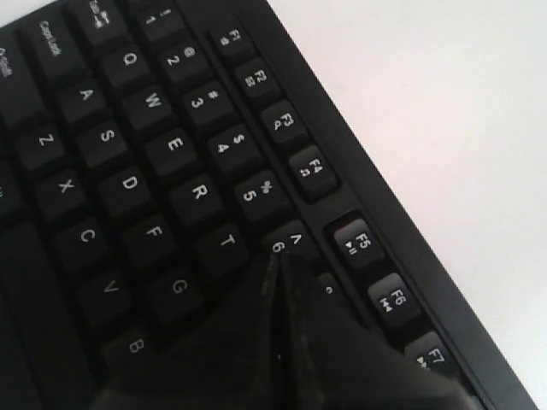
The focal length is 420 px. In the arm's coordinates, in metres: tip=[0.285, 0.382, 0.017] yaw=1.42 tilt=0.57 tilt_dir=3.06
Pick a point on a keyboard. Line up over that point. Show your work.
Keyboard: at (177, 147)
Spot straight below the gripper: (278, 304)
Gap right in the image ≈ -0.035 m
Gap up in the image ≈ 0.051 m
Image right, in the arm's axes = (cos(yaw), sin(yaw)) = (cos(1.42), sin(1.42)) = (0.150, 0.989)
Image up, in the arm's axes = (-sin(yaw), cos(yaw)) = (-0.989, 0.150)
Move = gap right × image right + gap up × image up = -0.035 × (0.150, 0.989) + 0.051 × (-0.989, 0.150) = (-0.056, -0.027) m
New position = tip + move = (0.285, 0.382) + (-0.056, -0.027) = (0.229, 0.355) m
Length of the move = √((-0.056)² + (-0.027)²) = 0.062 m
Lined up before moving (within 0.02 m)? 0.062 ≥ 0.02, so no
